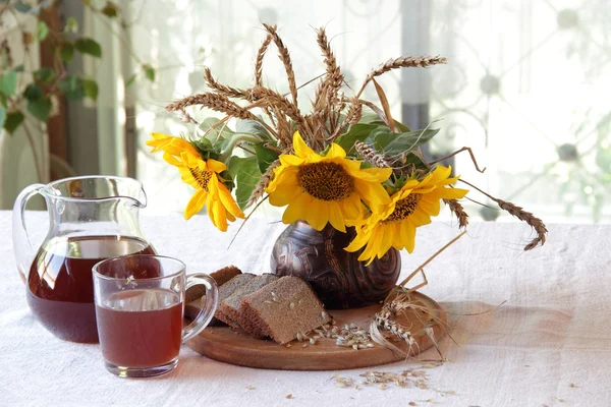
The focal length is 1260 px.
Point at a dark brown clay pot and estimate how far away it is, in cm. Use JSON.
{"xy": [334, 266], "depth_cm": 148.5}
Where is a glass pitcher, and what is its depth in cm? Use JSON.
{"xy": [76, 247], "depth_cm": 143.6}
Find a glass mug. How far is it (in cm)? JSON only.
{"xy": [146, 312], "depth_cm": 131.1}
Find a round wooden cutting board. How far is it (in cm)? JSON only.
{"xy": [323, 349], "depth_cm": 137.5}
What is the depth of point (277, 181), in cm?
133.4
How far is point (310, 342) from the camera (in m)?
1.40
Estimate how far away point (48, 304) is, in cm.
142.1
